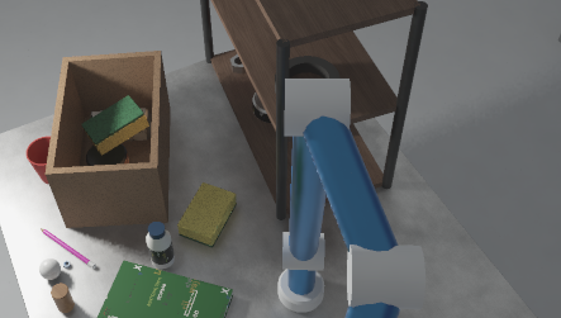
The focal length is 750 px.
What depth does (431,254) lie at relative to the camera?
1.384 metres

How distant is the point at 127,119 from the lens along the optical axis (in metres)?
1.446

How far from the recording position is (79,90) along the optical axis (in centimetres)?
152.3

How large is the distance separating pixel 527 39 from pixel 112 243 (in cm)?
179.9

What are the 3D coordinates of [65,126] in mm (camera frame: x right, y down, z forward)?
(-412, -64, 1397)

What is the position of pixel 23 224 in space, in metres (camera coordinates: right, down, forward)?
(-0.502, 0.129, 1.412)

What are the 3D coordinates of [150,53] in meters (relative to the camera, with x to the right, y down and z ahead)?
(-0.259, -0.210, 1.470)

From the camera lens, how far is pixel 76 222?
139.7 cm

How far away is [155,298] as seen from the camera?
4.249 ft

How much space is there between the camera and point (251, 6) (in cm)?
147.1

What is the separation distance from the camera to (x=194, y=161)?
1.515 meters

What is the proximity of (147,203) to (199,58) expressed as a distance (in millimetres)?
1319

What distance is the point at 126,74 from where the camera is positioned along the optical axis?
149.9 centimetres

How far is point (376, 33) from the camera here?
8.813 ft
